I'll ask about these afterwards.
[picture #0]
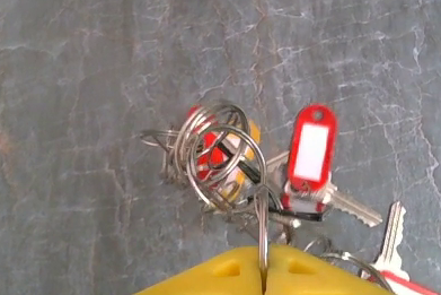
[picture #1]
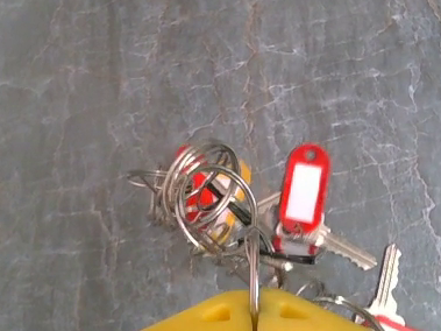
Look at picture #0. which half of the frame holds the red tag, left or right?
right
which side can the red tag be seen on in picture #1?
right
